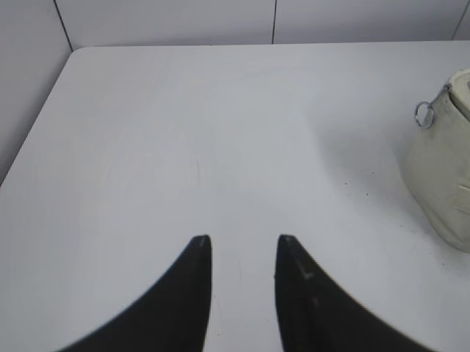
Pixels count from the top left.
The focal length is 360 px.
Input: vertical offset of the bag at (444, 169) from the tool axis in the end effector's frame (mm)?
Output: Shift 60 mm down.
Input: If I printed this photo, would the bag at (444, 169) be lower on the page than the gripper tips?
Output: No.
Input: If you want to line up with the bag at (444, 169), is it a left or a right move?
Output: The answer is right.
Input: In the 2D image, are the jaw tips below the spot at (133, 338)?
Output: No.
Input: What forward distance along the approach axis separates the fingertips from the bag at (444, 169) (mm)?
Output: Looks like 243 mm.
